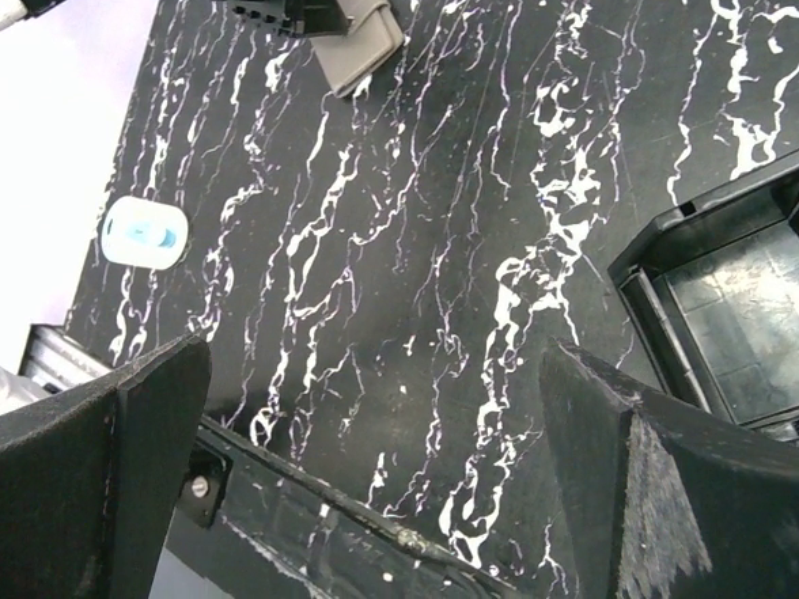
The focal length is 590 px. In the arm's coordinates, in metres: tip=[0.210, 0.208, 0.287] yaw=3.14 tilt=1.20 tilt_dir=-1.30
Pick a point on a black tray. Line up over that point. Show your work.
Black tray: pixel (765, 351)
Where the gripper would land: (630, 390)
Error right in the image ≈ 0.077 m
Error up in the image ≈ 0.019 m
Image right, in the arm's axes = (cos(yaw), sin(yaw)) = (cos(3.14), sin(3.14)) = (-1.000, 0.002)
Image up, in the arm's axes = (-sin(yaw), cos(yaw)) = (-0.002, -1.000)
Move = error right × image right + error up × image up = 0.077 × (-1.000, 0.002) + 0.019 × (-0.002, -1.000) = (-0.077, -0.019) m
Target = tip + move = (0.210, 0.208) + (-0.077, -0.019) = (0.133, 0.189) m
Distance to move = √((-0.077)² + (-0.019)²) = 0.079 m
Lined up before moving (within 0.02 m)? 0.079 ≥ 0.02, so no
